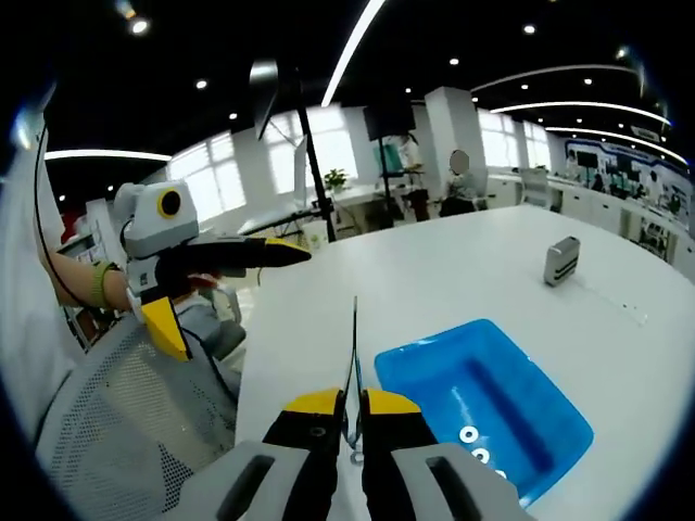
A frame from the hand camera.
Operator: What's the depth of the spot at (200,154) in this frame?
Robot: 3.12 m
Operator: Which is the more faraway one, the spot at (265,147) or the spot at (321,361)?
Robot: The spot at (265,147)
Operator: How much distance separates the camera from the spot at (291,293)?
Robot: 0.44 m
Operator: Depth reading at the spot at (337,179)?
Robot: 2.87 m
